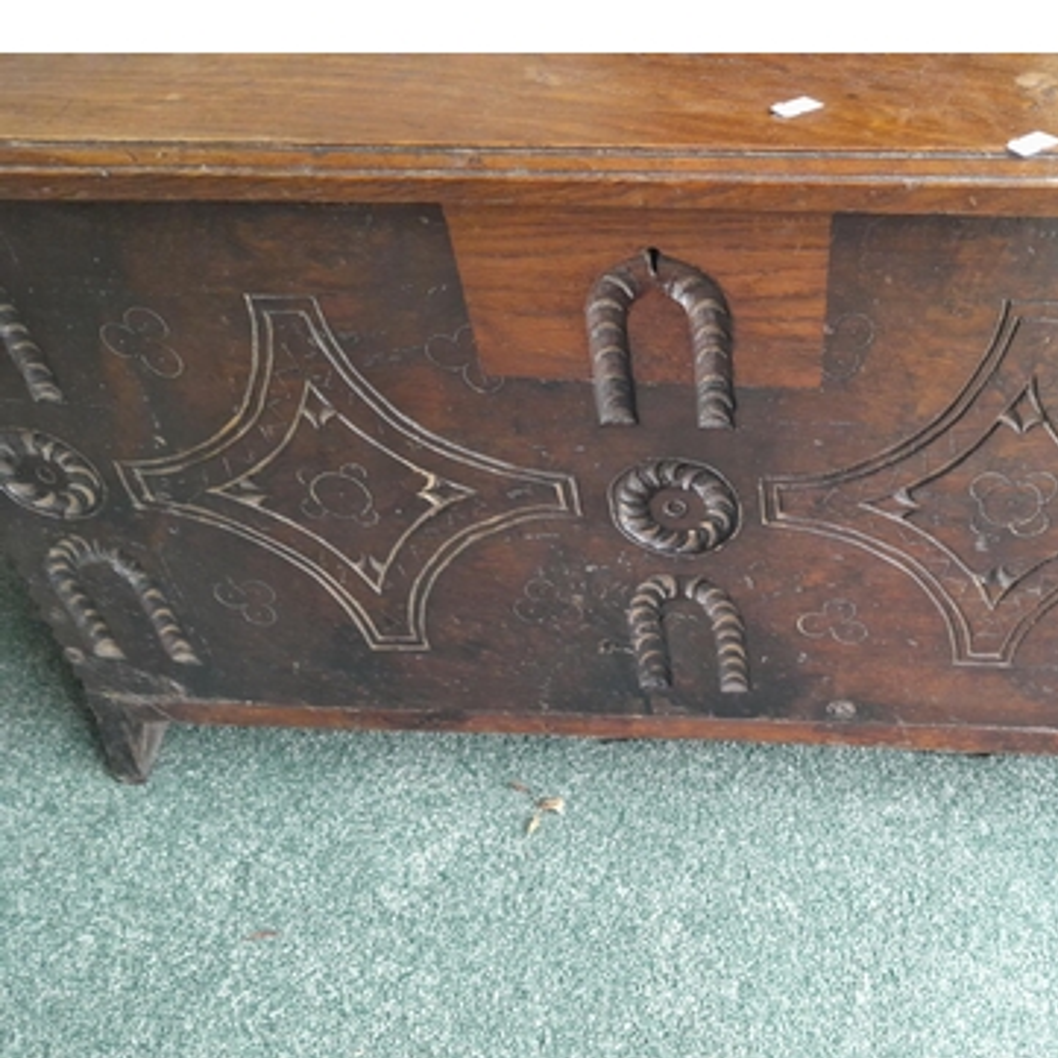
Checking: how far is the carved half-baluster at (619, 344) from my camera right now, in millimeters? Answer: Approximately 1387 mm.
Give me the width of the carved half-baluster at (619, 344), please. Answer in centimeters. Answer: roughly 10.8 cm
